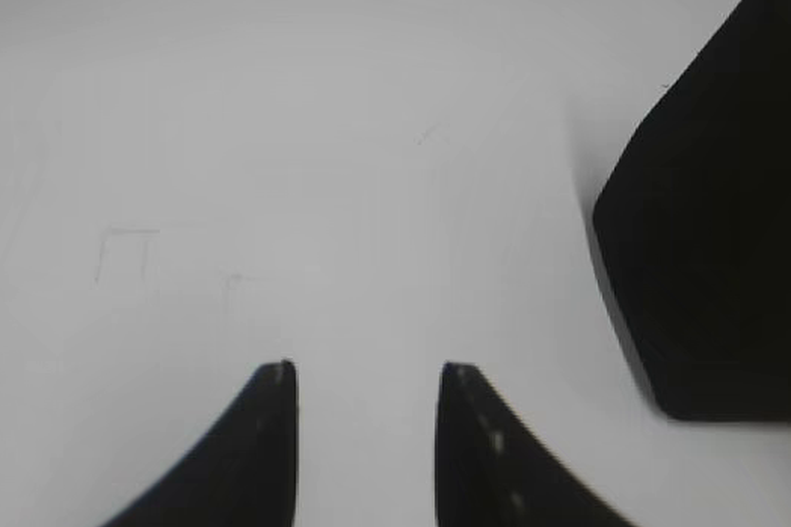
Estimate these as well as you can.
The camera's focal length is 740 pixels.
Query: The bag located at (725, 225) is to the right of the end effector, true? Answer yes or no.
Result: Yes
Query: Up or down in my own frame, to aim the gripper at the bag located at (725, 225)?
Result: Down
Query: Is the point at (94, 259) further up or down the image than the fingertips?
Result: Up
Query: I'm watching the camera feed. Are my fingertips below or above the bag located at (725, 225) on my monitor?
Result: Below
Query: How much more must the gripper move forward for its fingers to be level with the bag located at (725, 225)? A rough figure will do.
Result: Approximately 19 cm
